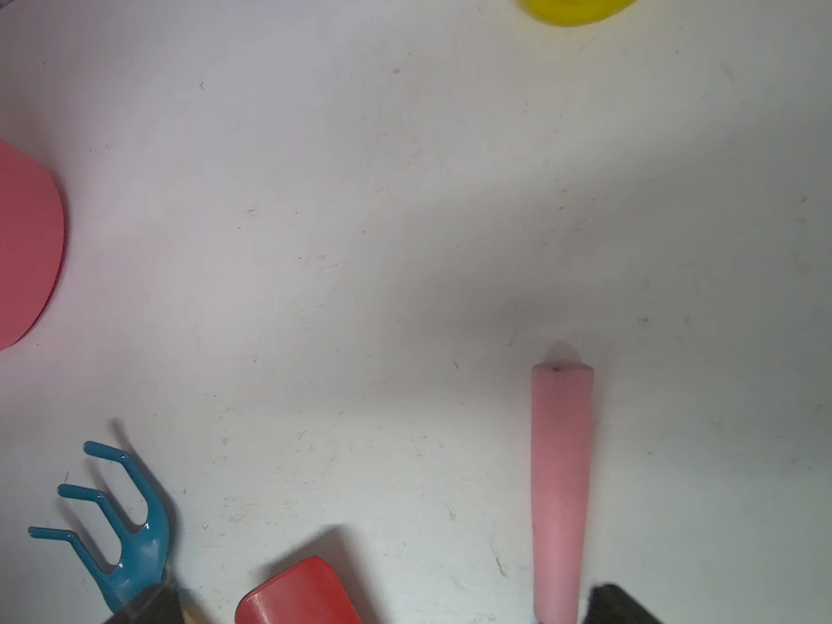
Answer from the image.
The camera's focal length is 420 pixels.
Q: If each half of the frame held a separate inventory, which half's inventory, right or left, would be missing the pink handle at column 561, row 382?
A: left
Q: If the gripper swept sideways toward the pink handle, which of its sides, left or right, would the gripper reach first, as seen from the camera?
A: left
